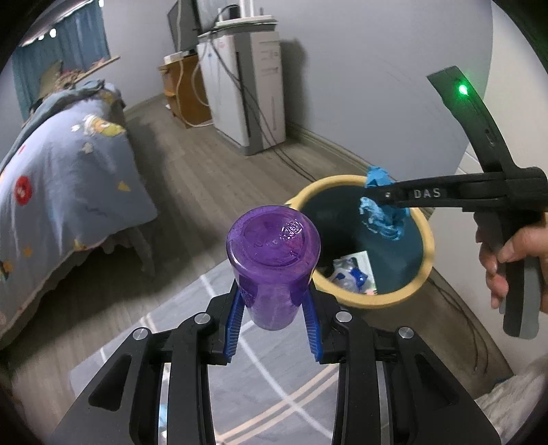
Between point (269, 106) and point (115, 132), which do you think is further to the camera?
point (269, 106)

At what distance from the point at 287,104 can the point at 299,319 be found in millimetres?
987

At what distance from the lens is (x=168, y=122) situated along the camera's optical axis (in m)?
1.44

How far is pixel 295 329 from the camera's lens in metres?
0.26

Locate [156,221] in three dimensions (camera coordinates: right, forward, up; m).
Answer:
(-0.460, 0.726, 0.017)

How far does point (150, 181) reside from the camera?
2.956ft

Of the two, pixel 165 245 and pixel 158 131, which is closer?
pixel 165 245

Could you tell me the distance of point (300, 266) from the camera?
0.251 ft

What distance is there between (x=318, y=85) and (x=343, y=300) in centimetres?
81.5

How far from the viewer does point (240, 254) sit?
0.08m

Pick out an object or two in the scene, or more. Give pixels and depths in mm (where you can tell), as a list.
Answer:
- purple plastic bottle (274,260): 78 mm
- yellow-rimmed teal trash bin (425,240): 297 mm
- blue patterned quilt (69,178)

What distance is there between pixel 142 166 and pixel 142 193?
74.8cm

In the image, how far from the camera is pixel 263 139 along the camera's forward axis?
0.93 metres

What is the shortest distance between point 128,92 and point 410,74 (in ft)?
10.05

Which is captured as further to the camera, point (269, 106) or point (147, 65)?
point (147, 65)

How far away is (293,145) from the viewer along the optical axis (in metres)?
0.99

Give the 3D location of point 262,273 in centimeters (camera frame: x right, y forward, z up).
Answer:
(-0.4, 7.5, -1.7)

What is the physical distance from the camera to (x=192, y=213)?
74.0 centimetres
